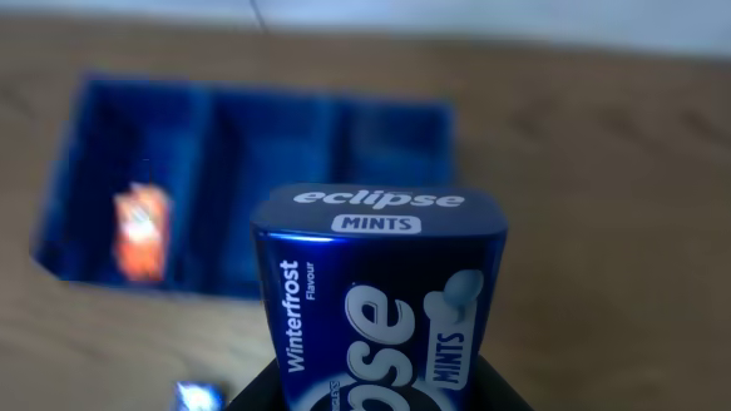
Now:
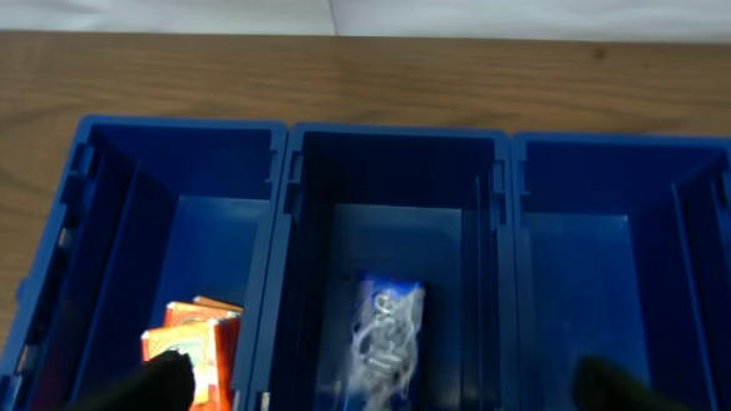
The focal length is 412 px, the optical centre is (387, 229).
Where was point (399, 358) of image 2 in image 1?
hidden
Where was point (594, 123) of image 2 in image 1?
[420, 86]
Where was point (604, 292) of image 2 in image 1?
hidden
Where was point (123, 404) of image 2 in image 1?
on the gripper
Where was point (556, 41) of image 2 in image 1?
[406, 26]
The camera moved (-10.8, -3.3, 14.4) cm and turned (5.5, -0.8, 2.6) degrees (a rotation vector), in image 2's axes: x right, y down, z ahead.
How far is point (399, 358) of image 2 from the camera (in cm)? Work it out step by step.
Match in image 1: hidden, so can't triangulate
Depth by eye: about 20.5 cm
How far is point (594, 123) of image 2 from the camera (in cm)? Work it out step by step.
Match in image 1: (420, 86)
Lens distortion: small
Without the rotation = (420, 86) rotated by (-5.5, 0.8, -2.6) degrees = (419, 127)
Parallax in x = 419 - 594 = -175 px
Pixels from centre = 419 - 387 = 32 px
Depth = (focal length * move right - pixels from centre * move ahead) / parallax = (412 * (-10.8) - 32 * 14.4) / (-175) = (-4449.6 - 460.8) / (-175) = -4910.4 / (-175) = 28.1 cm
